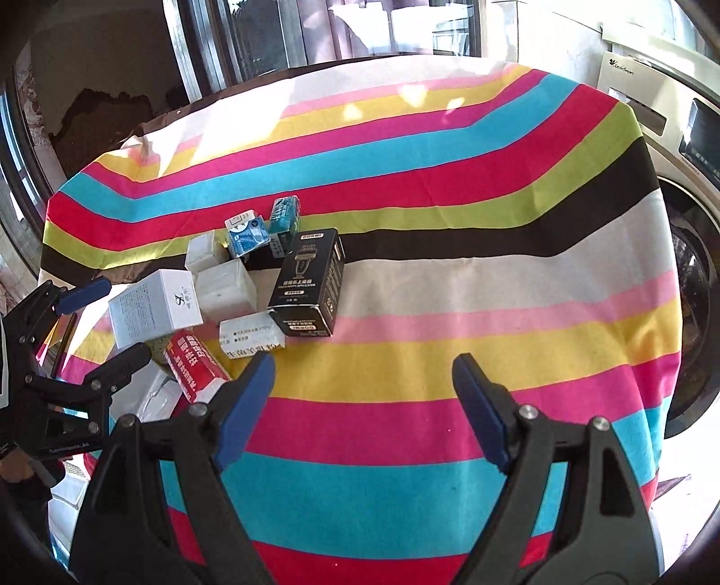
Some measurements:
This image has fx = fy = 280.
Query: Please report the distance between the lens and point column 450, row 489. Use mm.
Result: 128 mm.
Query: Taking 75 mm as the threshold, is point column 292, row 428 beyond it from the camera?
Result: Yes.
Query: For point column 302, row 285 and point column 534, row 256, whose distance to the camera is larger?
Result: Point column 534, row 256.
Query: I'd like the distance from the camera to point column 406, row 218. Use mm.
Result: 298 mm.
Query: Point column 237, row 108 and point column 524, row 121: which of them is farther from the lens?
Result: Point column 237, row 108.
